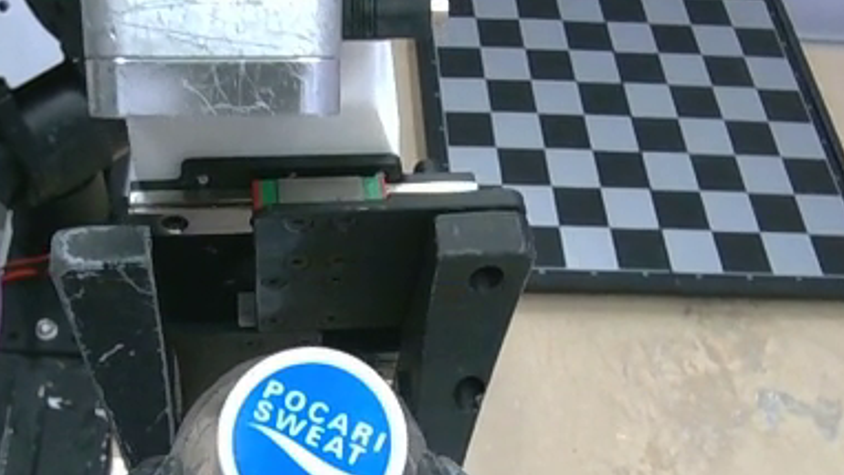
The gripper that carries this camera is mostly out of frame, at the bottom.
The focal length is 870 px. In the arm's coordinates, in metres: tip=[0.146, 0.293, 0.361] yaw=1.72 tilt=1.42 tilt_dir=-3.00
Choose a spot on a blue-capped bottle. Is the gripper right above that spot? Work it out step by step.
Blue-capped bottle: at (301, 449)
Spot straight below the gripper: (298, 473)
Gap right in the image: about -0.001 m
Gap up in the image: about -0.004 m
Image right, in the arm's axes = (cos(yaw), sin(yaw)) = (cos(1.72), sin(1.72)) = (-0.149, 0.989)
Image up, in the arm's axes = (-sin(yaw), cos(yaw)) = (-0.989, -0.149)
Move = gap right * image right + gap up * image up = -0.001 * (-0.149, 0.989) + (-0.004) * (-0.989, -0.149) = (0.004, 0.000) m
Goal = tip + move = (0.146, 0.293) + (0.004, 0.000) = (0.150, 0.293) m
Distance to move = sqrt(0.004^2 + 0.000^2) = 0.004 m
Lined up (within 0.02 m)? 0.004 < 0.02, so yes
